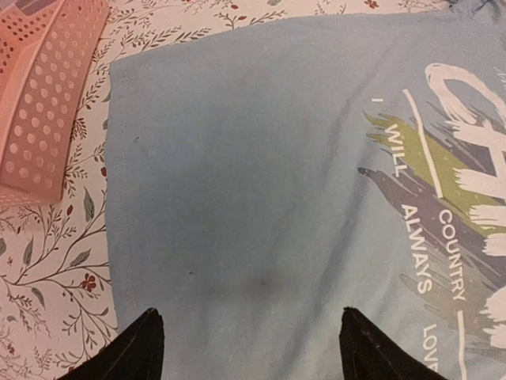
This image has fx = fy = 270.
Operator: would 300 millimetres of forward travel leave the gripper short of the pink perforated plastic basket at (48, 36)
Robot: No
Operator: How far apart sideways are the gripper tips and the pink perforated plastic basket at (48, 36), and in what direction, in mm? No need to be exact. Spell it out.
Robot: One hundred eighty-eight millimetres left
